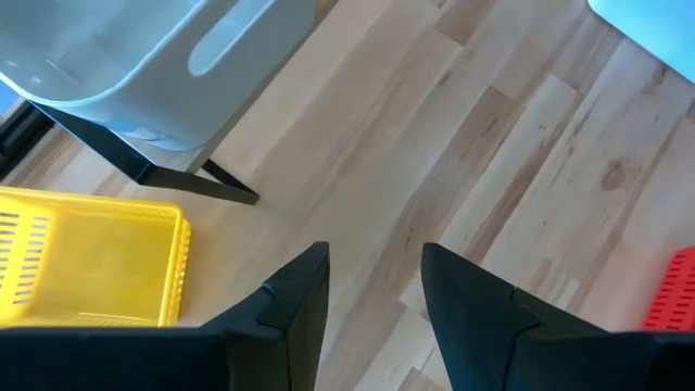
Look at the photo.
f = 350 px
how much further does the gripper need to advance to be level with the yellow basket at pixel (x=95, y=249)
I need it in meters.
0.184 m
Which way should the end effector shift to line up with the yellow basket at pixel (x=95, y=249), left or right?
Left
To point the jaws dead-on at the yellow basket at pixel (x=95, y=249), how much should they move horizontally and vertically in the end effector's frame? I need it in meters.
Left by 0.243 m, then down by 0.096 m
